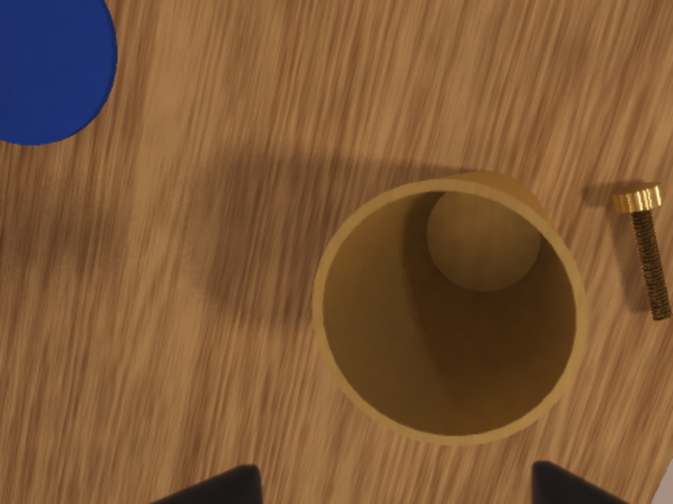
### Need depth of the bolt near x=647, y=240 from the camera.
26.1 cm

### How far is the point at x=342, y=274 from where the picture was taken?
21.4 cm

### Where along the depth axis is the cup near x=450, y=309, counting from the camera?
27.5 cm

### How far apart, point to point, are the coaster near x=22, y=42 and the bolt near x=647, y=240?
27.0 cm

### Work out how far the coaster near x=22, y=42 is from the camera's viewpoint.
32.7 cm

